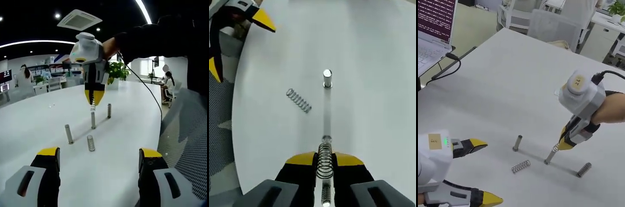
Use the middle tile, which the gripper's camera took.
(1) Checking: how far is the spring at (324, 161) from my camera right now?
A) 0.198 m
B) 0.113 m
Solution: B
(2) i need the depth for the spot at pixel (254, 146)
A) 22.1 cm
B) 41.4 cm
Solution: A
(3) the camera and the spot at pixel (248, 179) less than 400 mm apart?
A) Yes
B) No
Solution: A
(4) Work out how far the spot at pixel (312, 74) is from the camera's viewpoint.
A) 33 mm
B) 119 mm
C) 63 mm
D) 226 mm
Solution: D
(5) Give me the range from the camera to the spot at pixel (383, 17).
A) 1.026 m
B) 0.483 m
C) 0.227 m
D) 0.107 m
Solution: C
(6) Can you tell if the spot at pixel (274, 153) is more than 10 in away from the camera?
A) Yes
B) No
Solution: B
